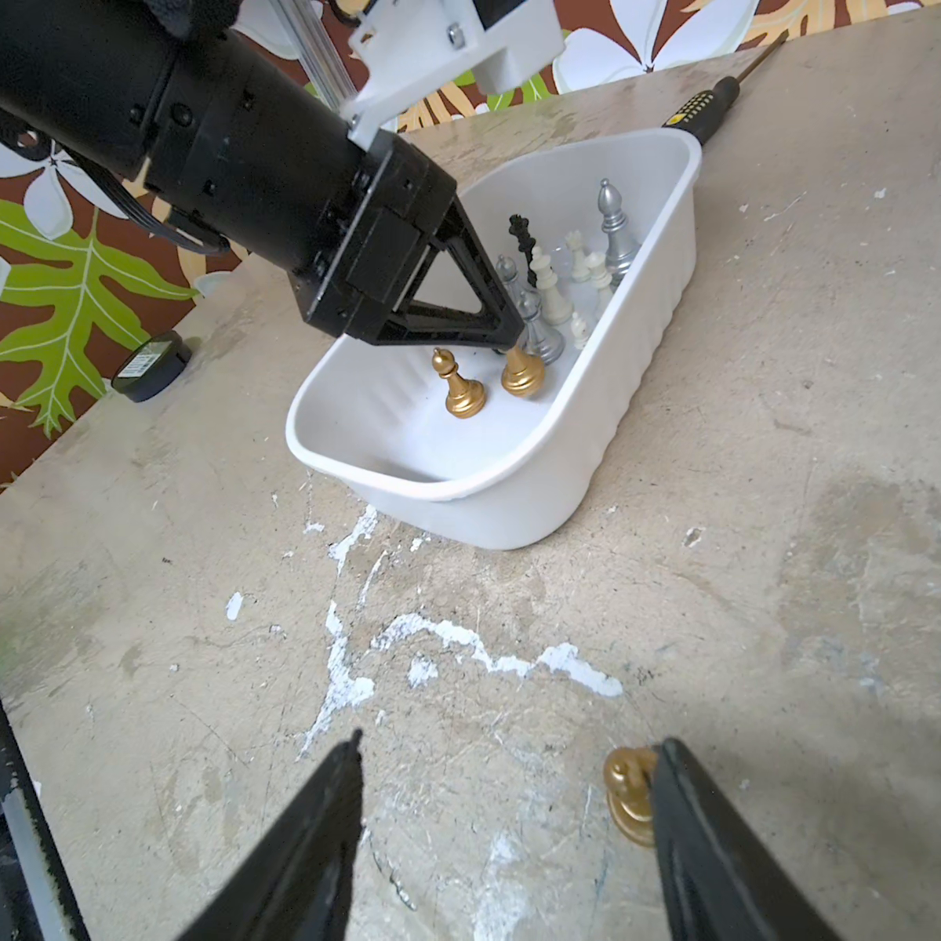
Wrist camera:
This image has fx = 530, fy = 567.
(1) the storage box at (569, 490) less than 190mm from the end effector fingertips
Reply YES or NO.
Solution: YES.
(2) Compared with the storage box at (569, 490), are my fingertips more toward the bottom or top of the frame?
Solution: Bottom.
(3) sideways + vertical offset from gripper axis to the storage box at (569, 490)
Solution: Right: 27mm, down: 23mm.
